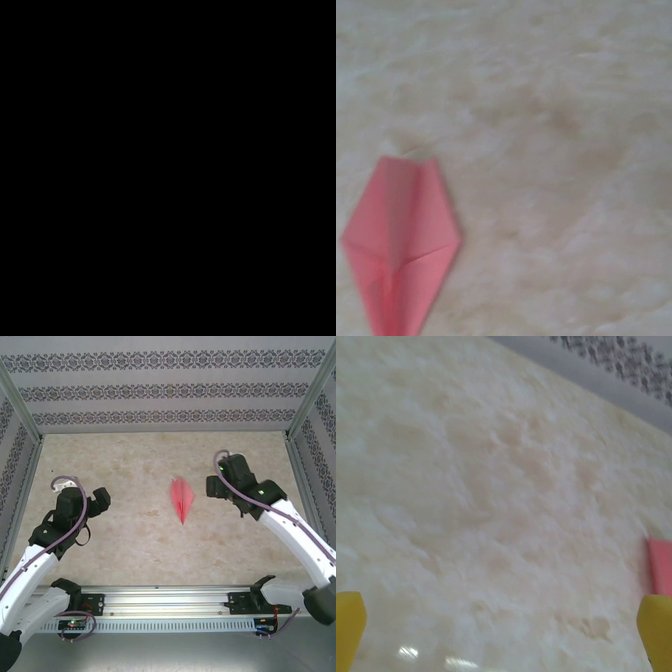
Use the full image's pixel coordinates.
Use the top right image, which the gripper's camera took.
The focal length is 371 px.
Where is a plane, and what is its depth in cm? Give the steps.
Pixel: (402, 253)
Edge pixels: (341, 239), (440, 285)
Apparent size = √((440 - 341)² + (285 - 239)²) = 109 px
True size ≈ 10.3 cm
Depth = focal length · true size / apparent size = 371 · 10.3 / 109 = 35.1 cm
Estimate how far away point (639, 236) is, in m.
0.346
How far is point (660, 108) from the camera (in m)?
0.388
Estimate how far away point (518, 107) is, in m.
0.384
